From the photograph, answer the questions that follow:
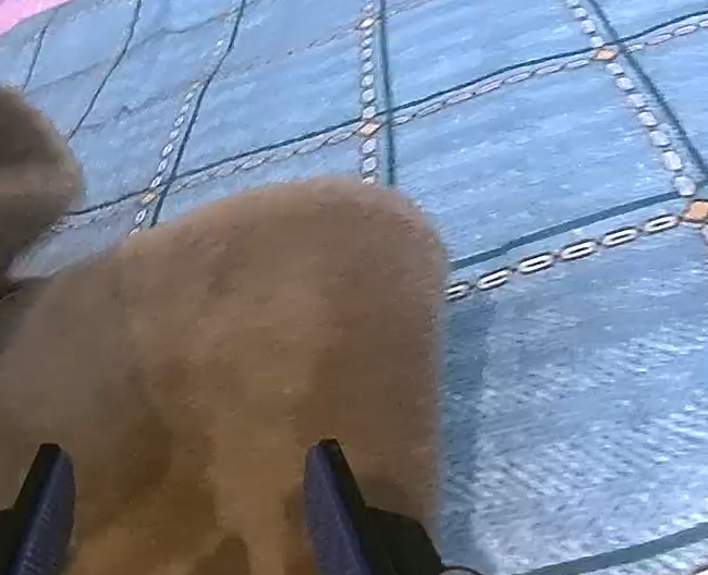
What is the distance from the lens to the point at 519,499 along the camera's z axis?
16.4 centimetres

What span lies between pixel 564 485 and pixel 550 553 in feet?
0.06

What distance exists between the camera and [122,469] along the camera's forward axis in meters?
0.16

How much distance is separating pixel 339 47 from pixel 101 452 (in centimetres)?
33.0

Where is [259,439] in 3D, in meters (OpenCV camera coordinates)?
(-0.022, 0.037, 0.158)

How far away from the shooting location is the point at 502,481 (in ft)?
0.56

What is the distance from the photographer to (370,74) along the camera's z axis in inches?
14.94

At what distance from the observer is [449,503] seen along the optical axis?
0.561 feet

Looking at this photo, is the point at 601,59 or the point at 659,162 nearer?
the point at 659,162

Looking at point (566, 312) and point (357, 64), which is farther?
point (357, 64)

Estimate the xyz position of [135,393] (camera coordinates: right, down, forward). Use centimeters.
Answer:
(-5.8, 2.9, 17.2)

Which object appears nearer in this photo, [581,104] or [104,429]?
[104,429]

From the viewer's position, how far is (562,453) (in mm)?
169

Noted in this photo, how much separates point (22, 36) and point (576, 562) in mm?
787

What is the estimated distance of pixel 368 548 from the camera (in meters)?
0.09

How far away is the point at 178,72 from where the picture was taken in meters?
0.49

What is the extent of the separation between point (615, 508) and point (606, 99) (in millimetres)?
199

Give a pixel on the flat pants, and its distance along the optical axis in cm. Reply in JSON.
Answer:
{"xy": [260, 356], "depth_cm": 17.2}
